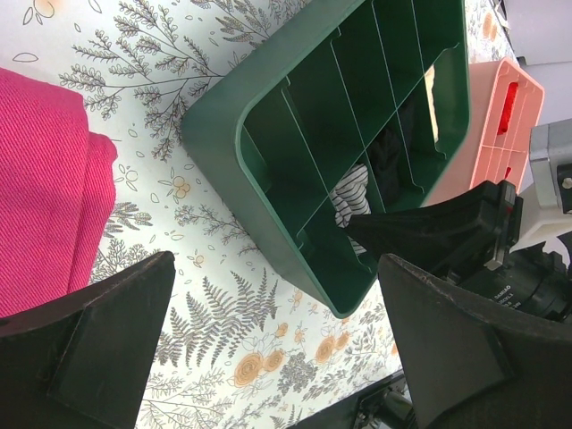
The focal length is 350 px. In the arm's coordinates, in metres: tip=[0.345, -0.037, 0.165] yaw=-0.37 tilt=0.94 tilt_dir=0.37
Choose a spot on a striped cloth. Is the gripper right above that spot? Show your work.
Striped cloth: pixel (349, 194)
Where the gripper would land: (130, 199)
Gap right in the picture: about 0.177 m
Gap up in the picture: about -0.015 m
Picture right, in the arm's axes = (cos(yaw), sin(yaw)) = (cos(-0.37), sin(-0.37)) = (0.932, -0.362)
Picture up, in the arm's axes = (-sin(yaw), cos(yaw)) = (0.362, 0.932)
Move = gap right * picture right + gap up * picture up = 0.177 * (0.932, -0.362) + (-0.015) * (0.362, 0.932) = (0.160, -0.078) m
New position = tip + move = (0.345, -0.037) + (0.160, -0.078) = (0.505, -0.115) m
Distance to move = sqrt(0.160^2 + (-0.078)^2) = 0.178 m
Lined up (within 0.02 m)? 0.178 >= 0.02, so no
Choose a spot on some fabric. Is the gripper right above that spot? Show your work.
Fabric: pixel (56, 183)
Where the gripper would land: (130, 199)
Gap right in the picture: about -0.053 m
Gap up in the picture: about 0.026 m
Picture right, in the arm's axes = (cos(yaw), sin(yaw)) = (cos(-0.37), sin(-0.37)) = (0.932, -0.362)
Picture up, in the arm's axes = (-sin(yaw), cos(yaw)) = (0.362, 0.932)
Move = gap right * picture right + gap up * picture up = -0.053 * (0.932, -0.362) + 0.026 * (0.362, 0.932) = (-0.040, 0.043) m
New position = tip + move = (0.345, -0.037) + (-0.040, 0.043) = (0.305, 0.006) m
Distance to move = sqrt((-0.040)^2 + 0.043^2) = 0.059 m
Lined up (within 0.02 m)? 0.059 >= 0.02, so no
